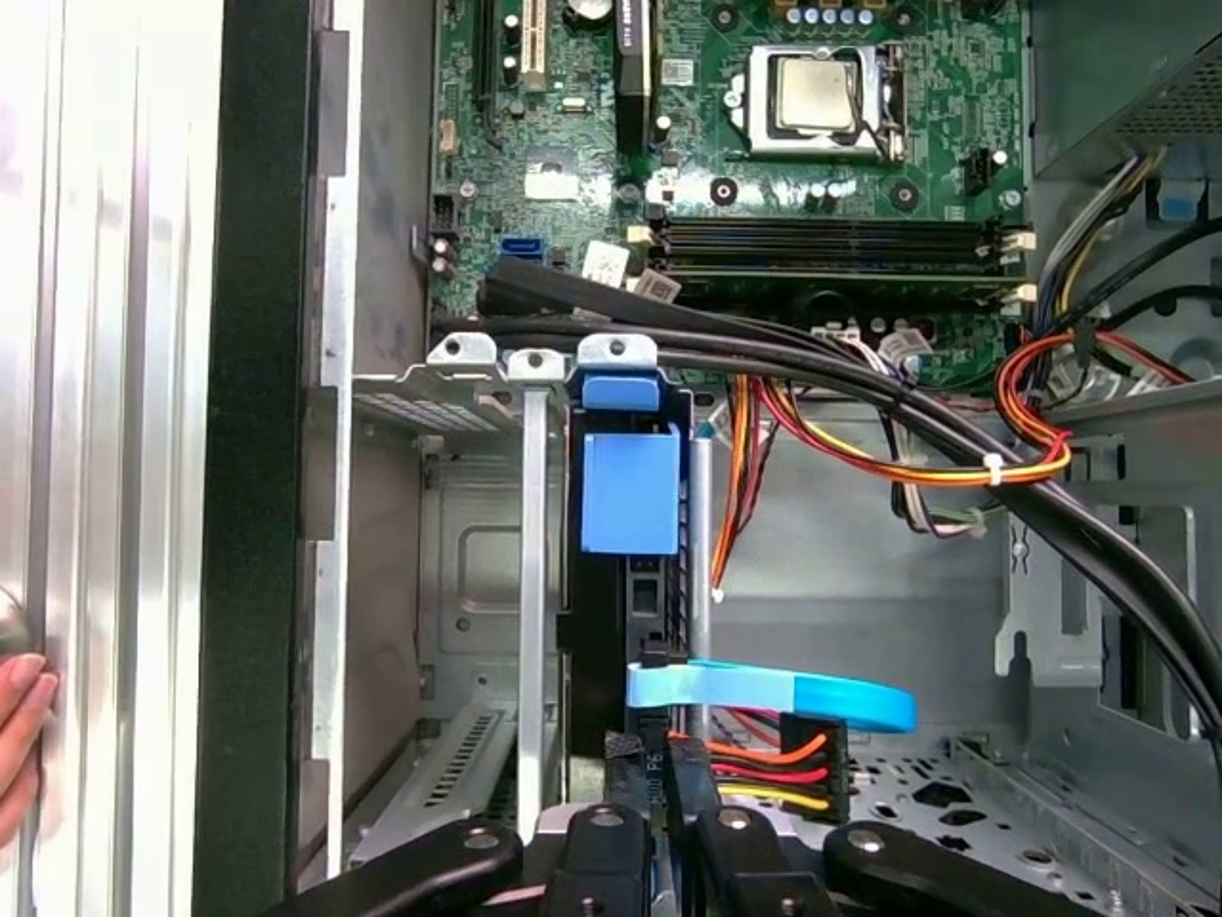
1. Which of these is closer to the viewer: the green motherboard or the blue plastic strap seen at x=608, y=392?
The blue plastic strap.
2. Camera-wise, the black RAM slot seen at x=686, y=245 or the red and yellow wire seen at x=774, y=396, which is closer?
The red and yellow wire.
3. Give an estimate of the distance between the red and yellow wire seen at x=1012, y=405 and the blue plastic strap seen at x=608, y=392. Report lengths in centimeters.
Approx. 18.2 cm.
